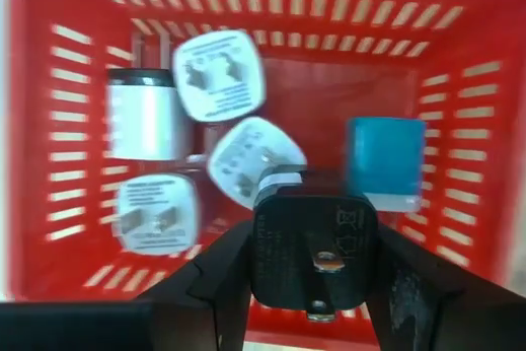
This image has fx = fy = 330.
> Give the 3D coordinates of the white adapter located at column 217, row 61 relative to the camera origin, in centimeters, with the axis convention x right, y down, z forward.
(-2.0, -3.8, 11.2)
